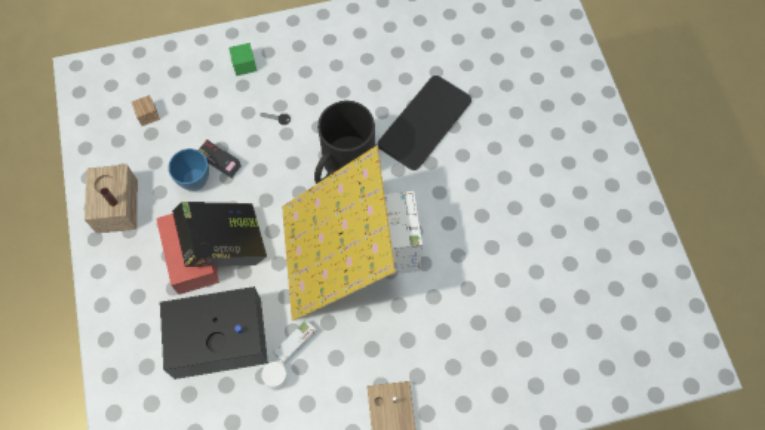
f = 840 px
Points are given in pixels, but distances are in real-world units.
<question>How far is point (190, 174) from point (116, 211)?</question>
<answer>13 cm</answer>
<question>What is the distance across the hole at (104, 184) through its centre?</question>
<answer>3 cm</answer>
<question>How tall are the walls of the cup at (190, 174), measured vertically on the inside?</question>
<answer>5 cm</answer>
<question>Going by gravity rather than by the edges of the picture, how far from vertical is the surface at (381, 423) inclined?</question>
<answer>90 deg</answer>
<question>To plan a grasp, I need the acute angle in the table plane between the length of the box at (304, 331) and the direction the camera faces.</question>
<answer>45 deg</answer>
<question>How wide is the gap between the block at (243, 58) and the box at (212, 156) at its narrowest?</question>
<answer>12 cm</answer>
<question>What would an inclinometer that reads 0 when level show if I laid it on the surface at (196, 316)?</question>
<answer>0 deg</answer>
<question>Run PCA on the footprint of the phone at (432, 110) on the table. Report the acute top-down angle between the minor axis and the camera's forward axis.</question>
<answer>53 deg</answer>
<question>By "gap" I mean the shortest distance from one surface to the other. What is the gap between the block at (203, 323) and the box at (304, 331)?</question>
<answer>1 cm</answer>
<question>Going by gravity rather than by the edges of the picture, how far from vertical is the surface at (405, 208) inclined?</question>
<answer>90 deg</answer>
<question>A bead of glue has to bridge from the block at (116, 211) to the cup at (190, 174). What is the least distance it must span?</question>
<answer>6 cm</answer>
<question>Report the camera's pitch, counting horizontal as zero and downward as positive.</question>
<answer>68 deg</answer>
